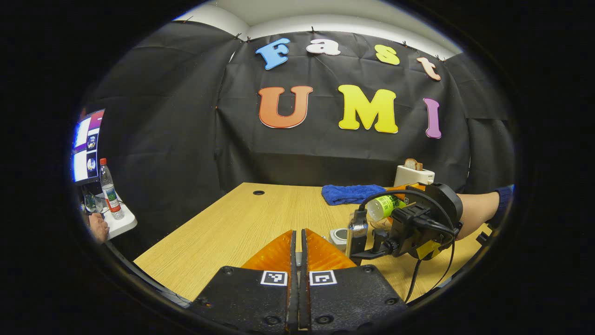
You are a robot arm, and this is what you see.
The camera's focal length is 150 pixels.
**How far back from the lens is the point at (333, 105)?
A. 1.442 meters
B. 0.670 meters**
B.

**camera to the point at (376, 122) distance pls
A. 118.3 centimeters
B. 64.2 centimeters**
B.

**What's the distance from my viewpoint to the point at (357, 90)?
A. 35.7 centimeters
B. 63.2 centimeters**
B.

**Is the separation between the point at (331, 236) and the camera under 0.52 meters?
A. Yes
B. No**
A.

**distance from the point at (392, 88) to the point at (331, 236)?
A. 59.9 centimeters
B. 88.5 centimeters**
B.

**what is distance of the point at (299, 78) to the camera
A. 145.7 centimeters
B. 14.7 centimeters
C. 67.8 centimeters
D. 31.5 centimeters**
C.

